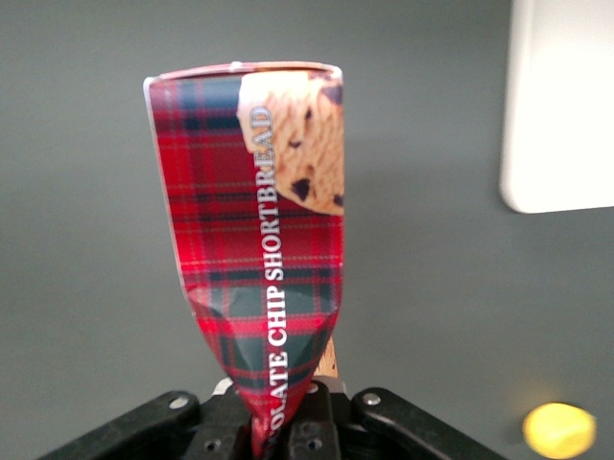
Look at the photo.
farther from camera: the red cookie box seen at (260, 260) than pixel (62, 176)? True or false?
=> false
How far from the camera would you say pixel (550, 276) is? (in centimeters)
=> 42.5 cm
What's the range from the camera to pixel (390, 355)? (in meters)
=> 0.453 m
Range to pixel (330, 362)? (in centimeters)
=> 19.9 cm
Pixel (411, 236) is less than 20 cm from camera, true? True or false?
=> false
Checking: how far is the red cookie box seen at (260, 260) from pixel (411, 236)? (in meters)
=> 0.340 m
